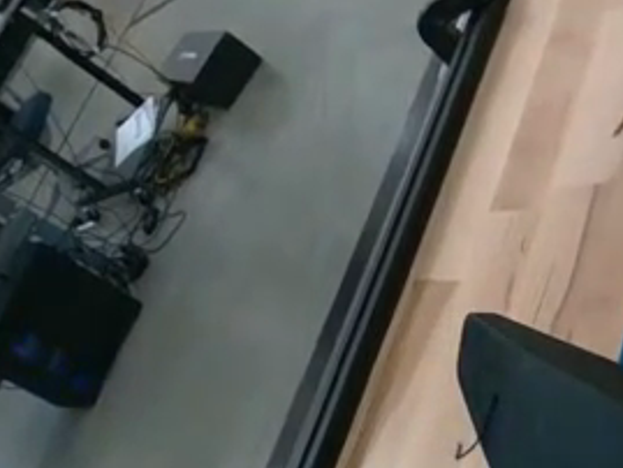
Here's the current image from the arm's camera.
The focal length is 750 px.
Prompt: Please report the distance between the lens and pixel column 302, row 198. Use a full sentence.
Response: Pixel column 302, row 198 has a depth from the camera of 8.5 ft.

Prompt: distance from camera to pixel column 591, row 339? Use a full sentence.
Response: Judging by eye, pixel column 591, row 339 is 1.5 ft from the camera.

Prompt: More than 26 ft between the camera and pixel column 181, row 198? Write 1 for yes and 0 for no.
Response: 0

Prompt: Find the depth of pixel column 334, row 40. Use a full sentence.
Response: The distance between the lens and pixel column 334, row 40 is 9.9 ft.

